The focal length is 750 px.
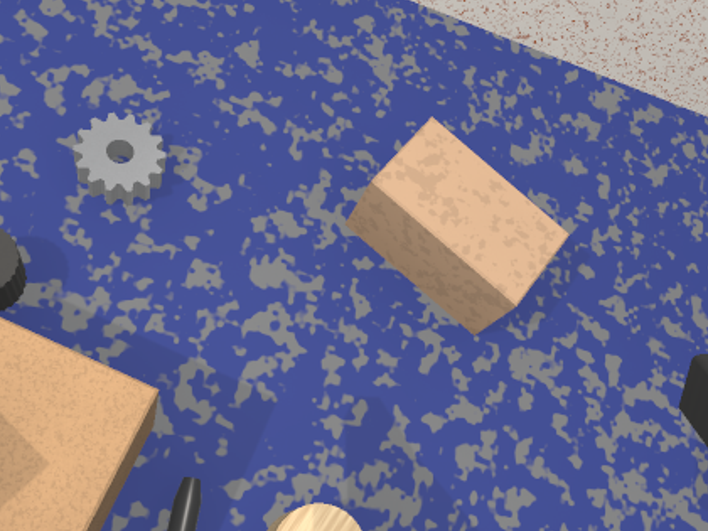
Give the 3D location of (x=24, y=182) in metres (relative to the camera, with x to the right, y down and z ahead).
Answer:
(-0.110, -0.027, 0.251)

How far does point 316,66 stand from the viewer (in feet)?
0.988

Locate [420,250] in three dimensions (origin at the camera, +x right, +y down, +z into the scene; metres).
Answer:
(0.023, -0.005, 0.258)

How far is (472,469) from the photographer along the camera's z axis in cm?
25.6

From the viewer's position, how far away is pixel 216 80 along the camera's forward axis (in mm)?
286

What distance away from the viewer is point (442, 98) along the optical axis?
312mm

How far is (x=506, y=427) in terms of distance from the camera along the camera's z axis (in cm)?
26.5

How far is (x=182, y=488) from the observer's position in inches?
8.72

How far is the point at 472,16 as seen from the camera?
692 millimetres

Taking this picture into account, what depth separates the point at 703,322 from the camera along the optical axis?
1.004 feet
